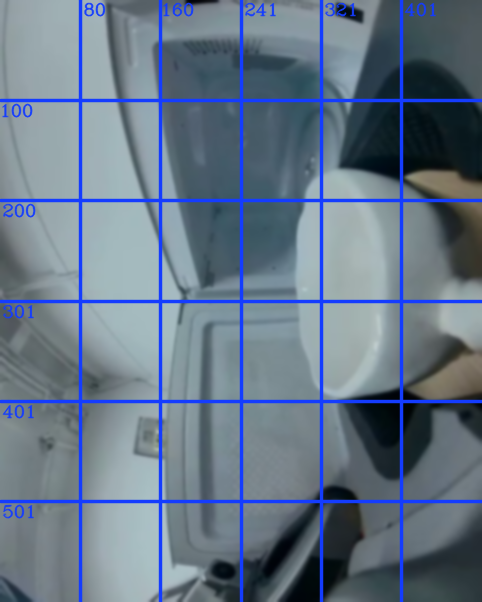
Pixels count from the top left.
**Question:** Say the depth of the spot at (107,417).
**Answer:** 2.077 m

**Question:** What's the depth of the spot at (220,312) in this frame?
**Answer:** 0.272 m

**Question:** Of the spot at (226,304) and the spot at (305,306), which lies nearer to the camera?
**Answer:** The spot at (305,306)

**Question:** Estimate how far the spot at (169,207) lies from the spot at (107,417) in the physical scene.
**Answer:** 3.053 m

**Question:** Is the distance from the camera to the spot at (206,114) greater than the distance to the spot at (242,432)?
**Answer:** Yes

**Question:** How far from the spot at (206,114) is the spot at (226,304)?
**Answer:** 0.361 m

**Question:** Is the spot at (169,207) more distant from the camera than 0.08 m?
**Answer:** Yes

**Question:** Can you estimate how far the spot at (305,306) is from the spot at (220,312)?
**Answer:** 0.179 m

